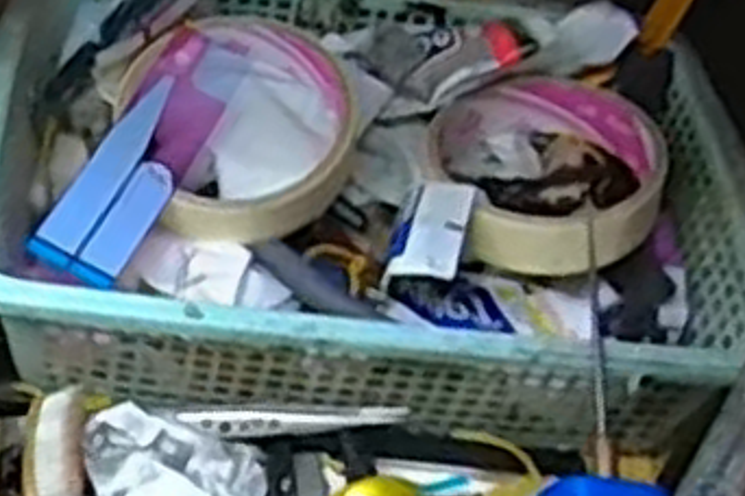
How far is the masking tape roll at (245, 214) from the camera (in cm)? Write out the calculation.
Edges: (116, 111), (359, 111)
Actual size ≈ 8.7 cm
Apparent size = 359 - 116 = 243 px
Focal length ≈ 1400 px
Depth = focal length * actual size / apparent size = 1400 * 8.7 / 243 = 50.1 cm
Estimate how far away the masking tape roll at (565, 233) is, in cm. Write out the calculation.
Edges: (427, 172), (668, 172)
Actual size ≈ 8.8 cm
Apparent size = 668 - 427 = 241 px
Depth = focal length * actual size / apparent size = 1400 * 8.8 / 241 = 51.1 cm
